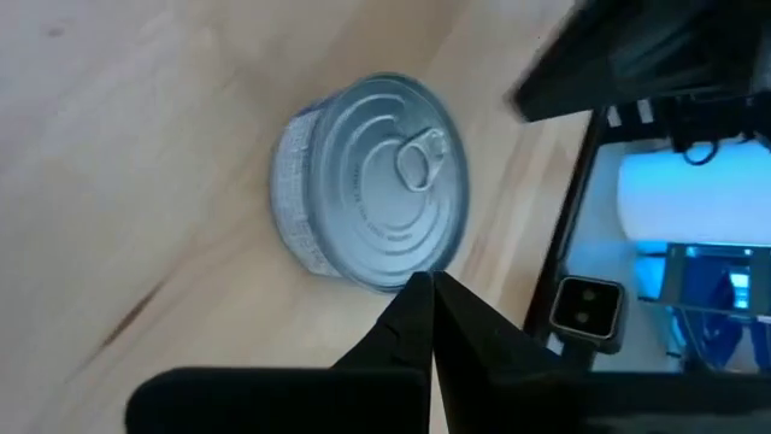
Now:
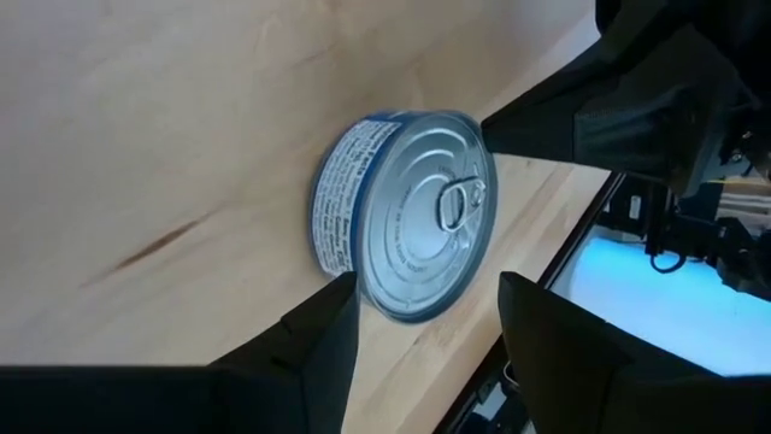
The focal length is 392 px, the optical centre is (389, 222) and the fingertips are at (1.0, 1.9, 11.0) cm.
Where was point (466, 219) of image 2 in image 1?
[435, 171]
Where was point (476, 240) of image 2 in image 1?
[456, 186]
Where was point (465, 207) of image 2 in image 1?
[429, 161]
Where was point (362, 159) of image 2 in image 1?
[297, 159]
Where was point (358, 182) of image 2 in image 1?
[298, 182]
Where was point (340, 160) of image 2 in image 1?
[282, 167]
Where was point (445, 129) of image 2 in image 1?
[374, 95]
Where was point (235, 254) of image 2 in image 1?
[218, 295]
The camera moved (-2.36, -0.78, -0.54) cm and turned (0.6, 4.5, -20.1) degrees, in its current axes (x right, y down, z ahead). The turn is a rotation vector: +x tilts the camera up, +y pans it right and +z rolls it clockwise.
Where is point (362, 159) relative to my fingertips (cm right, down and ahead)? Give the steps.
Same point in image 1: (297, 159)
Lens distortion: small
Corrected for the turn = (297, 159) rotated by (-0.6, -4.5, 20.1) degrees = (292, 128)
Disparity in x = 292 - 362 = -70 px
Pixels from centre = 292 - 389 = -97 px
Depth = (focal length * move right - pixels from centre * move ahead) / disparity = (392 * (-2.36) - (-97) * (-0.54)) / (-70) = (-925.12 - 52.38) / (-70) = -977.5 / (-70) = 14.0 cm
Right of the camera = (x - centre x) * depth / focal length = (362 - 389) * 14.0 / 392 = -1.0 cm
Down from the camera = (y - centre y) * depth / focal length = (159 - 222) * 14.0 / 392 = -2.2 cm
From the fingertips = (right, down, depth) - fingertips = (-1.0, -2.2, 14.0) - (1.0, 1.9, 11.0) = (-2.0, -4.1, 3.0) cm
Between the fingers? no
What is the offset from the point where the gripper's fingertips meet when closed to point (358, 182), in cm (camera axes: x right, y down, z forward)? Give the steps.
Same point in image 1: (298, 182)
Lens distortion: small
Corrected for the turn = (298, 182) rotated by (-0.6, -4.5, 20.1) degrees = (285, 151)
Disparity in x = 285 - 358 = -73 px
Pixels from centre = 285 - 389 = -104 px
Depth = (focal length * move right - pixels from centre * move ahead) / disparity = (392 * (-2.36) - (-104) * (-0.54)) / (-73) = (-925.12 - 56.16) / (-73) = -981.28 / (-73) = 13.4 cm
Right of the camera = (x - centre x) * depth / focal length = (358 - 389) * 13.4 / 392 = -1.1 cm
Down from the camera = (y - centre y) * depth / focal length = (182 - 222) * 13.4 / 392 = -1.4 cm
From the fingertips = (right, down, depth) - fingertips = (-1.1, -1.4, 13.4) - (1.0, 1.9, 11.0) = (-2.1, -3.3, 2.4) cm
Between the fingers? no
